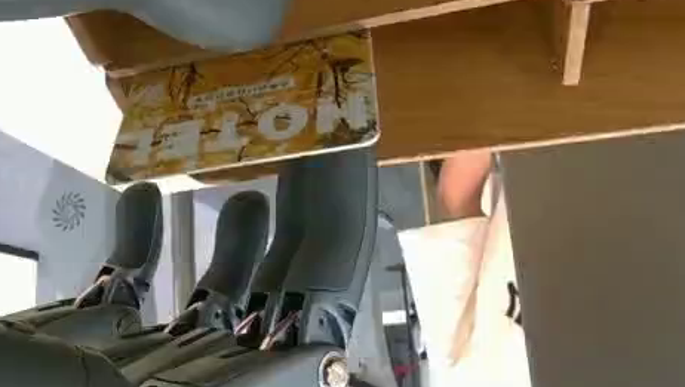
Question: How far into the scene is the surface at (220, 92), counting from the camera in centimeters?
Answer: The surface at (220, 92) sits about 13.1 cm away.

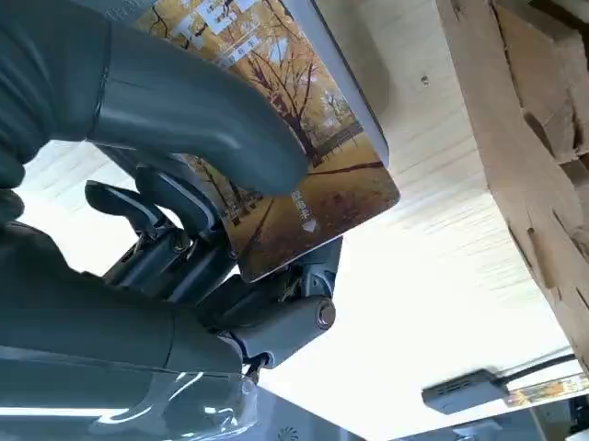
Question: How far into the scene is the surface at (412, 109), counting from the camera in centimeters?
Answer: The surface at (412, 109) sits about 18.3 cm away.

